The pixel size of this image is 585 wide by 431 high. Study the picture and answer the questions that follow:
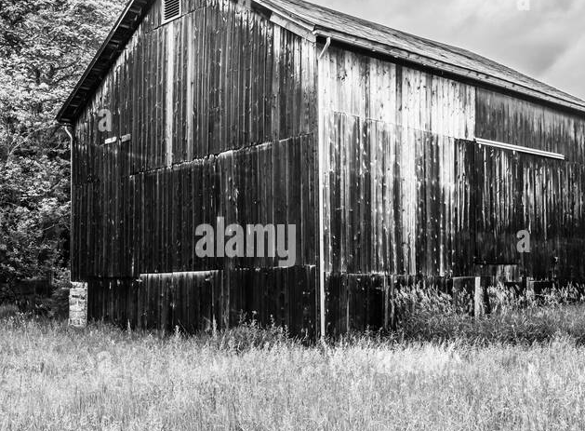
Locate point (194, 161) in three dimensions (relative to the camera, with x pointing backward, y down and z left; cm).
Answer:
(-1453, -120, 222)

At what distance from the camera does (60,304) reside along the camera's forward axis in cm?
1937

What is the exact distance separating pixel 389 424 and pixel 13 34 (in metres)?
21.2

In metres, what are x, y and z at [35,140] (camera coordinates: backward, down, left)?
(-21.11, -2.49, 8.56)

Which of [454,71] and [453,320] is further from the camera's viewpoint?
[454,71]

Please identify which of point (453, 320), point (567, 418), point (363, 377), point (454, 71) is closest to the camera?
point (567, 418)

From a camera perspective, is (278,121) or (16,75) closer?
(278,121)

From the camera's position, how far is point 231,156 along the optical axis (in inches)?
544

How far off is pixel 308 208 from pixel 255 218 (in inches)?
54.6

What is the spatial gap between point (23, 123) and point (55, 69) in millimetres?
2740

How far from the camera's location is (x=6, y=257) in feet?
64.4

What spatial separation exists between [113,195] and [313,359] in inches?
372

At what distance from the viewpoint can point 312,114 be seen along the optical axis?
12.6 metres

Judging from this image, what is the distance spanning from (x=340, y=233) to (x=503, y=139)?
20.1 ft

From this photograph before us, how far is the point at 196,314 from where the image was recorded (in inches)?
553

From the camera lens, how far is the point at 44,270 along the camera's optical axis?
2105cm

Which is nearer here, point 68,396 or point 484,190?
point 68,396

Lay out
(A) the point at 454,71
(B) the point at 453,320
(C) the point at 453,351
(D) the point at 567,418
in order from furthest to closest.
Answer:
(A) the point at 454,71, (B) the point at 453,320, (C) the point at 453,351, (D) the point at 567,418

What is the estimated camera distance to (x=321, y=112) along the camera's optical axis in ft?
40.9

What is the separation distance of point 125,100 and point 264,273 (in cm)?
657

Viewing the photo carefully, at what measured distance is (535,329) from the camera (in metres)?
12.4

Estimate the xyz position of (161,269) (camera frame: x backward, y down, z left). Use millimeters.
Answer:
(-15000, 1289, 3133)

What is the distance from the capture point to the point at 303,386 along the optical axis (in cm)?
657
